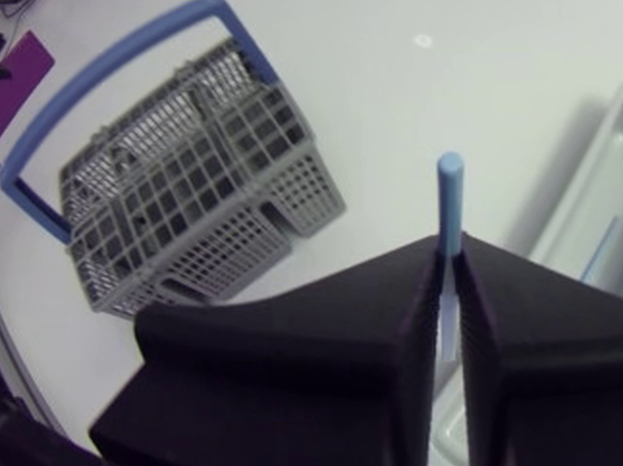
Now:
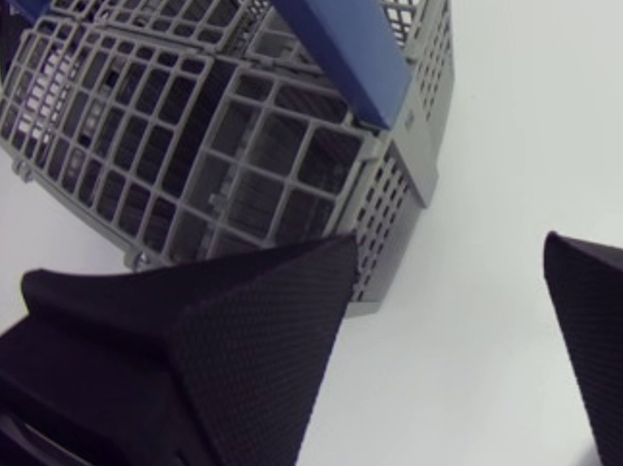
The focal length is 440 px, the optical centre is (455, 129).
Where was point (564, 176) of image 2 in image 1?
[400, 202]
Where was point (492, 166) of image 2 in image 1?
[358, 197]
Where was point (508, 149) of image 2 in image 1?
[368, 187]
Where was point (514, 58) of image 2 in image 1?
[377, 133]
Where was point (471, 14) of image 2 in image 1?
[354, 106]
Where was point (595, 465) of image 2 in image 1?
hidden
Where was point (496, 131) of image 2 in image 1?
[362, 177]
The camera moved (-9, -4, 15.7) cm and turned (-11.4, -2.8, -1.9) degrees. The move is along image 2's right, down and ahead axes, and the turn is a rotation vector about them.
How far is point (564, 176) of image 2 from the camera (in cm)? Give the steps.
Same point in image 1: (400, 202)
Lens distortion: small
Corrected for the turn = (400, 202) rotated by (11.4, 2.8, 1.9) degrees = (421, 112)
Disparity in x = 421 - 564 = -143 px
Pixels from centre = 421 - 455 = -34 px
Depth = (focal length * move right - pixels from centre * move ahead) / disparity = (440 * (-9) - (-34) * 15.7) / (-143) = (-3960 - (-533.8)) / (-143) = -3426.2 / (-143) = 24.0 cm
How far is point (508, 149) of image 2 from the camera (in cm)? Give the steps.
Same point in image 1: (368, 187)
Lens distortion: small
Corrected for the turn = (368, 187) rotated by (11.4, 2.8, 1.9) degrees = (390, 96)
Disparity in x = 390 - 508 = -118 px
Pixels from centre = 390 - 455 = -65 px
Depth = (focal length * move right - pixels from centre * move ahead) / disparity = (440 * (-9) - (-65) * 15.7) / (-118) = (-3960 - (-1020.5)) / (-118) = -2939.5 / (-118) = 24.9 cm
